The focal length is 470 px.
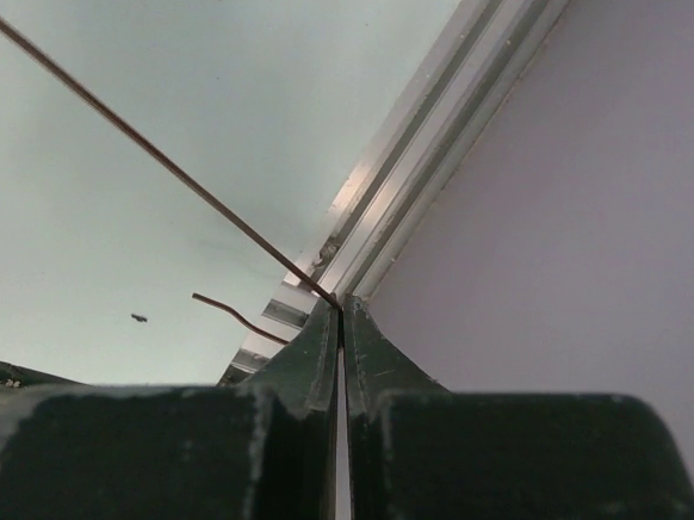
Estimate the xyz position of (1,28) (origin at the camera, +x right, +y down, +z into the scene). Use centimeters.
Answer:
(-10.0, -6.7, 13.2)

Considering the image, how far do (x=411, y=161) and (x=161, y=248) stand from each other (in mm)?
120

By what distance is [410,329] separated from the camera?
0.22 m

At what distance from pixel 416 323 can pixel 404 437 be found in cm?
19.2

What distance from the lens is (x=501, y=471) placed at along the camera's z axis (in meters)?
0.03

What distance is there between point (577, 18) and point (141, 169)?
0.664 feet

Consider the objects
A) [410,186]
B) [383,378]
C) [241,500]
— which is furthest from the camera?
[410,186]

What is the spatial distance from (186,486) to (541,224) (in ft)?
0.60

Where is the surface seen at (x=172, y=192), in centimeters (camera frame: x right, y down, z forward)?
(-6.3, -2.4, 16.8)

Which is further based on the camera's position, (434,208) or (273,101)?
(434,208)

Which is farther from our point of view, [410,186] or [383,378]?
[410,186]

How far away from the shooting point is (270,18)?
6.10 inches

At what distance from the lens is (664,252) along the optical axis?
0.15m

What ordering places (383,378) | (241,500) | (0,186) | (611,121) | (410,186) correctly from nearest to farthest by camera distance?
(241,500) → (383,378) → (0,186) → (611,121) → (410,186)

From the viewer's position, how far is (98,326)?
181mm

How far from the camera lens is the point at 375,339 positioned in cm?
10.4

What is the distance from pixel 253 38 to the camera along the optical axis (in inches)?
6.14

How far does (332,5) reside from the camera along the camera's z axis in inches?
6.30

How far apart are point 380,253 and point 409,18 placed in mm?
114

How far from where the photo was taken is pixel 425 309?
22.0cm

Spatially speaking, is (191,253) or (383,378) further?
(191,253)

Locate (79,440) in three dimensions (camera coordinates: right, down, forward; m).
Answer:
(-0.019, 0.013, 0.032)

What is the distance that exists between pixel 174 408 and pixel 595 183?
0.596ft
